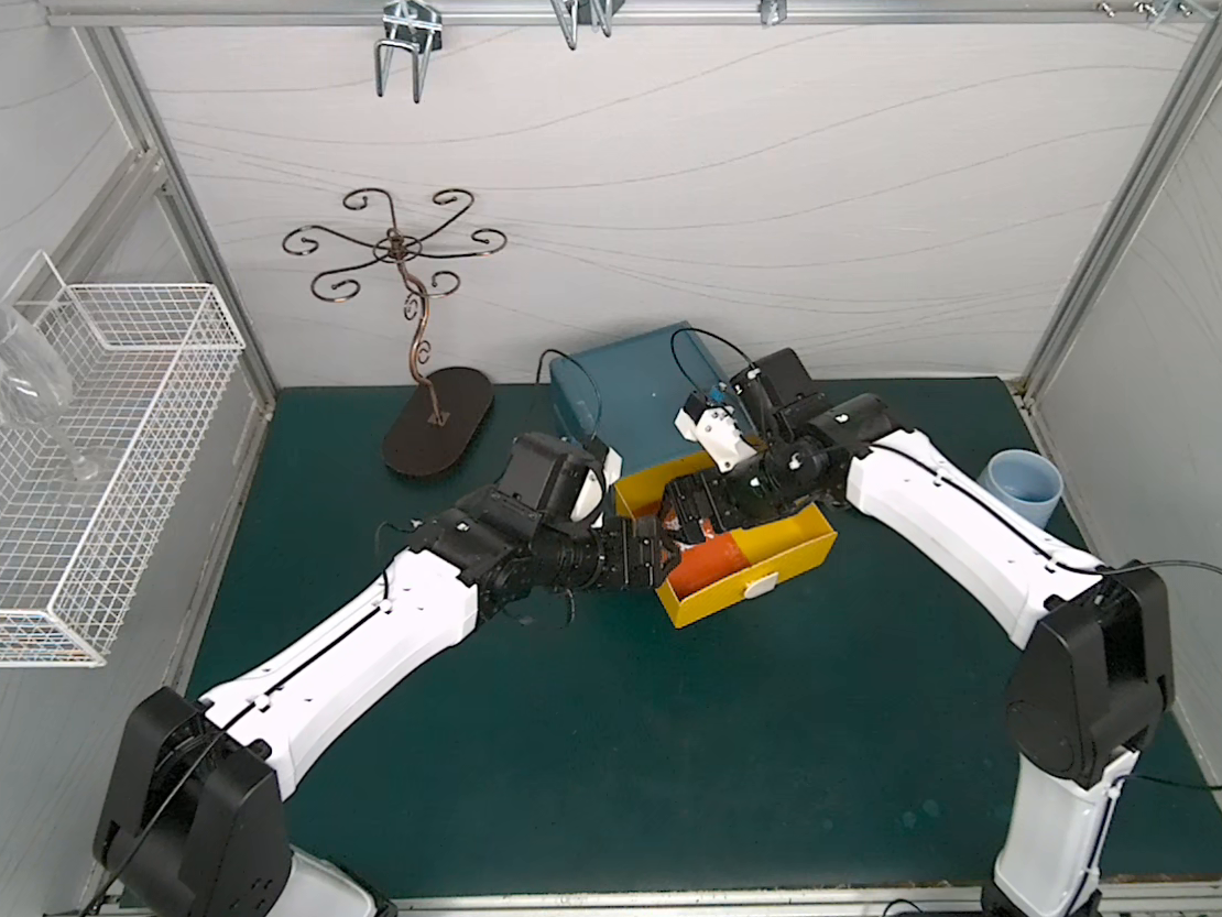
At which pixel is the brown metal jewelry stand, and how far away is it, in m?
(443, 411), 1.170 m
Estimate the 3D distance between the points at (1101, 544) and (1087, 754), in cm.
73.5
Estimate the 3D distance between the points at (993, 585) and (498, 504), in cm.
36.5
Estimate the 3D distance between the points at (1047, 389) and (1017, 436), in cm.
11.1
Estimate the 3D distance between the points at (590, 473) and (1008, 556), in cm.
31.8
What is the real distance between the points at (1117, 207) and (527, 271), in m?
0.769
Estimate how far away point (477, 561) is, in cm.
57.6
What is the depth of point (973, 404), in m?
1.232
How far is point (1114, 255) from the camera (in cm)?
106.3
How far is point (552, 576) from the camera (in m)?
0.684
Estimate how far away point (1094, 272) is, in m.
1.085
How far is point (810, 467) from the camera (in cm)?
64.0
